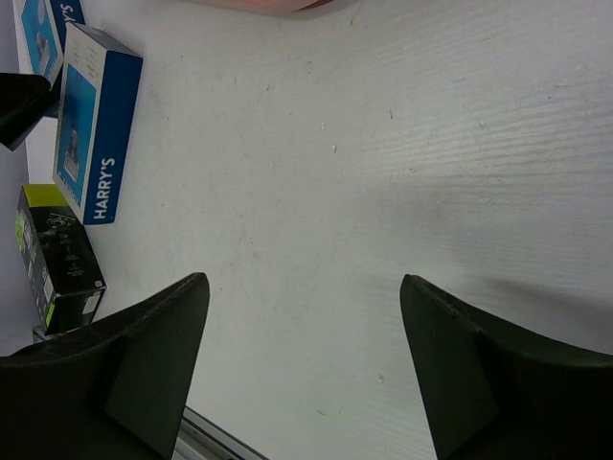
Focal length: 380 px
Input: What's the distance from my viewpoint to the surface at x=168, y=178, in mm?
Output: 344 millimeters.
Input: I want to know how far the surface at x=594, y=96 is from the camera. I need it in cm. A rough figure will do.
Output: 14 centimeters.
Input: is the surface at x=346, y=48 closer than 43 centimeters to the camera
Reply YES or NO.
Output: YES.
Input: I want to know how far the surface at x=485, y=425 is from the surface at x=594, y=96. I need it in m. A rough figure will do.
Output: 0.13 meters.
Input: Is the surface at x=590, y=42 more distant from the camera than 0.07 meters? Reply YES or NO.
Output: YES.
